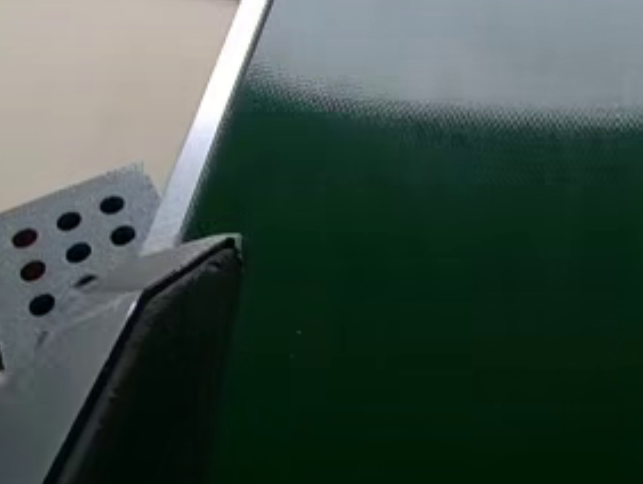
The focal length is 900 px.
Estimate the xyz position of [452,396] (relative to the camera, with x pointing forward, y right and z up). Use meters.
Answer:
(0.136, 0.020, -0.023)

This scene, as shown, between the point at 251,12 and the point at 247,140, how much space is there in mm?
35

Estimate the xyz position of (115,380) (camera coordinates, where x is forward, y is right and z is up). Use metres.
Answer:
(0.073, -0.016, -0.011)

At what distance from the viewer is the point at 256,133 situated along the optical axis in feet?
0.576

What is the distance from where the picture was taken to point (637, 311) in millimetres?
137

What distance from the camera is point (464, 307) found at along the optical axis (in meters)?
0.144

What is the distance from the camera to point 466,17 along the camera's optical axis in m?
0.184

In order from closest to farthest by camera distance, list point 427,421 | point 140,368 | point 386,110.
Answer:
point 140,368
point 427,421
point 386,110

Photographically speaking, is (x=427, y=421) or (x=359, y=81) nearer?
(x=427, y=421)

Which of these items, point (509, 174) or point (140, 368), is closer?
point (140, 368)

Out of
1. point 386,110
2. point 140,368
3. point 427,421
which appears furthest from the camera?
point 386,110

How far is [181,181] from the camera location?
6.58 inches

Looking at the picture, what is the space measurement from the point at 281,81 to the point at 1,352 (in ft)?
0.259

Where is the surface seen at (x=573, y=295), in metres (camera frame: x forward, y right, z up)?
(0.141, 0.041, -0.009)

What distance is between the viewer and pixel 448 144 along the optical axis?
16.5 cm

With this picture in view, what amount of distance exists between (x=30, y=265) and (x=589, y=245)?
0.392 feet

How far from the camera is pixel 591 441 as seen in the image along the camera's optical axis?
0.419 ft

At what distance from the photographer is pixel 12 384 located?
0.073 metres

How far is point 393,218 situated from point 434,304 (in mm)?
20

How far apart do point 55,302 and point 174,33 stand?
113 mm

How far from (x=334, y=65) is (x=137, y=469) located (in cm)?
12.3

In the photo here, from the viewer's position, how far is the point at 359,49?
18.4 cm

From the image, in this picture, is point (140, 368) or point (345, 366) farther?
point (345, 366)
